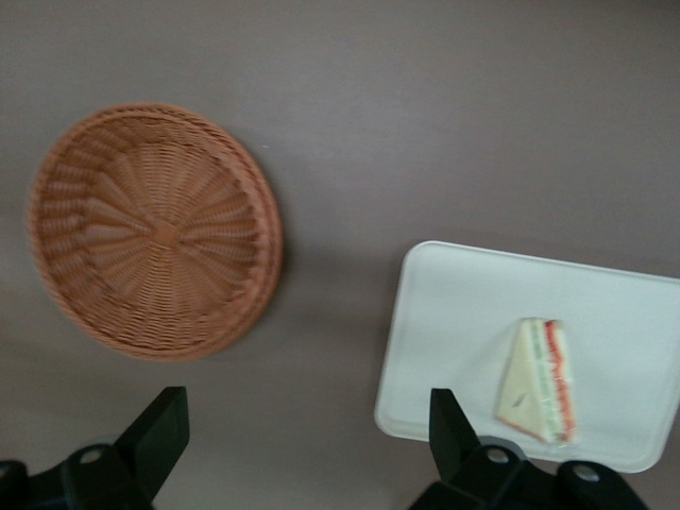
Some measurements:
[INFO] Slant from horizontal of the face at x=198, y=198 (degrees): 1
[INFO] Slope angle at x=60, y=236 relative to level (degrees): 57
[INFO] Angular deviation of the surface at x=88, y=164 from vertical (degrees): 34
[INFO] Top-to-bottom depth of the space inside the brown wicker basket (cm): 5
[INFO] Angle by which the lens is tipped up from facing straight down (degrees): 11
